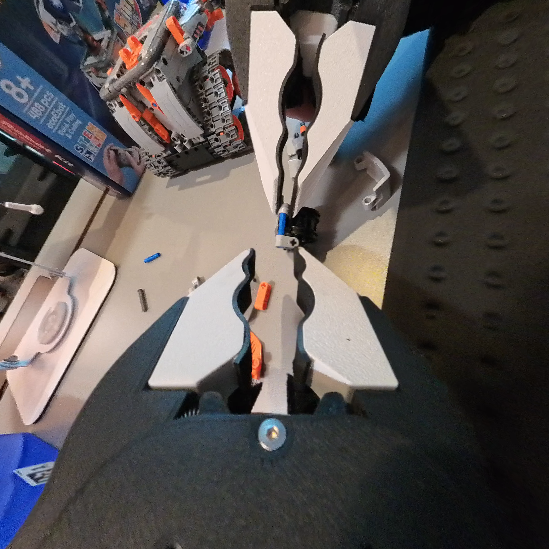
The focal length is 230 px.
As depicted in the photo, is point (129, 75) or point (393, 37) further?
point (129, 75)

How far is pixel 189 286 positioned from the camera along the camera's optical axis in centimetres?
24.7

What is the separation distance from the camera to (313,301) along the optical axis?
0.303ft

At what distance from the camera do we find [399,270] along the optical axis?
0.141 m

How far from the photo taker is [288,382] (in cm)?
16.4

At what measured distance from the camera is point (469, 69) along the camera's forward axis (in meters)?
0.161

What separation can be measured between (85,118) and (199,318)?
0.401 m

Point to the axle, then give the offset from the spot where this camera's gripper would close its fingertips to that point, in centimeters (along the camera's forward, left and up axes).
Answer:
(282, 222), offset (0.5, -0.5, 2.0)

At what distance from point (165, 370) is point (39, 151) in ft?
1.403

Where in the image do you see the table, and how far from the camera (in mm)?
[193, 226], 279 mm

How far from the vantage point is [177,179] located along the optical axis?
335 mm

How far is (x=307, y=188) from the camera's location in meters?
0.148

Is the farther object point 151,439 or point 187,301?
point 187,301

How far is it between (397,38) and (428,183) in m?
0.078

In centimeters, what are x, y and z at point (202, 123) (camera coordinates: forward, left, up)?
(26.1, 8.2, 17.1)

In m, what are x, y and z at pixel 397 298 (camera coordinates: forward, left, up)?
(0.136, -0.073, -0.014)

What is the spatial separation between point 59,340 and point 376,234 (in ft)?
1.373

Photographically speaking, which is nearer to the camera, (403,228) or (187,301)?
(187,301)

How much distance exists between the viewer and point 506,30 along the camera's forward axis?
0.158 meters
